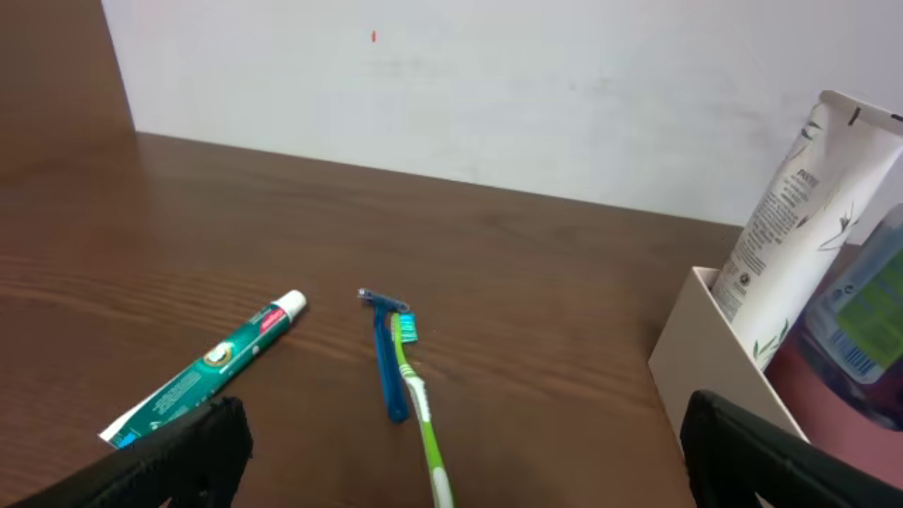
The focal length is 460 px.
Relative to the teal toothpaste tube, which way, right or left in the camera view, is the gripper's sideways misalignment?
Right
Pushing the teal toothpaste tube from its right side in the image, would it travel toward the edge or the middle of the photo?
The edge
